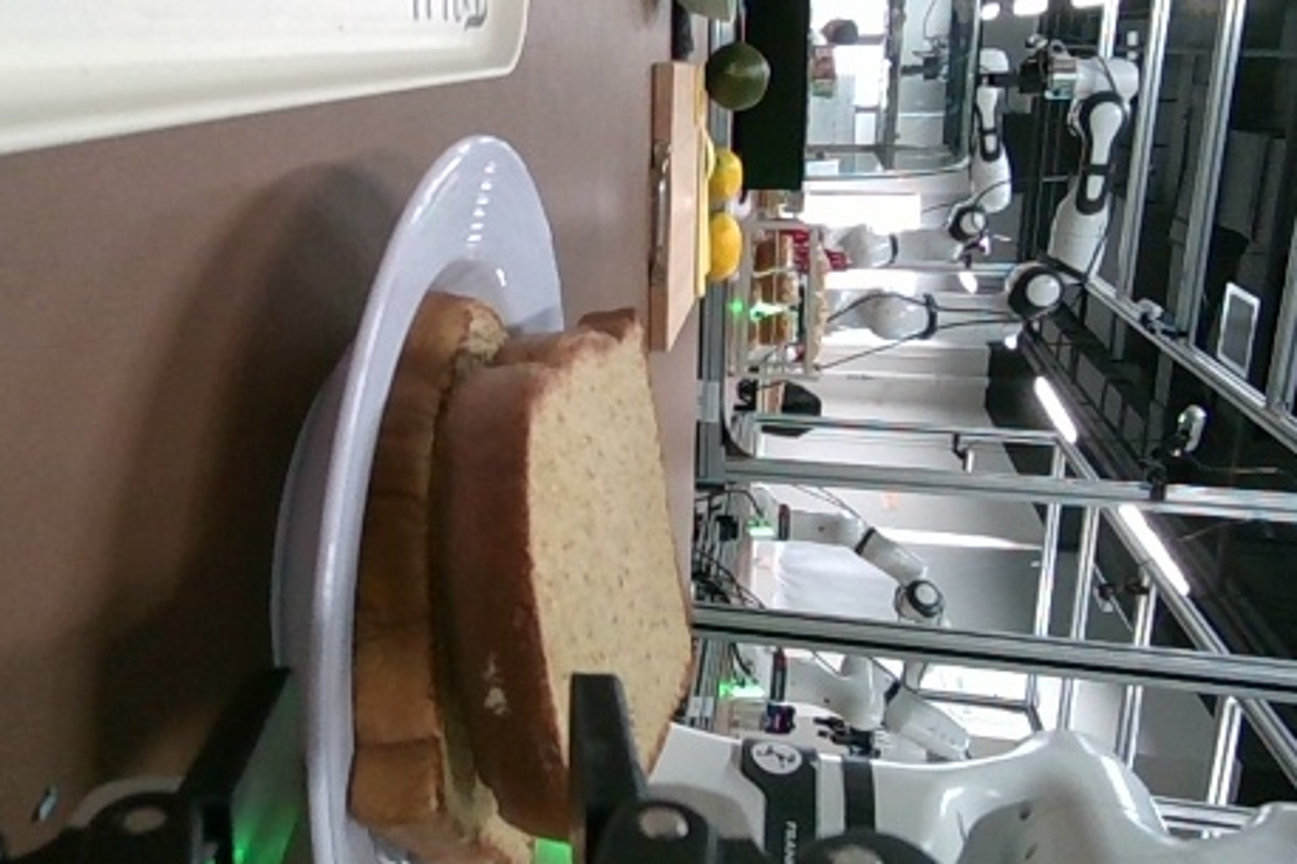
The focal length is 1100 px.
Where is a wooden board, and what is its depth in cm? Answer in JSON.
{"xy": [678, 100], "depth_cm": 89.8}
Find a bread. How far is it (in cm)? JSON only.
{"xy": [559, 567], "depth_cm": 22.4}
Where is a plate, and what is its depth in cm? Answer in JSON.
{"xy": [471, 233], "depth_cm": 27.8}
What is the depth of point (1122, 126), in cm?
229.4
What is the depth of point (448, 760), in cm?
21.8
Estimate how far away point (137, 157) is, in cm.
18.7
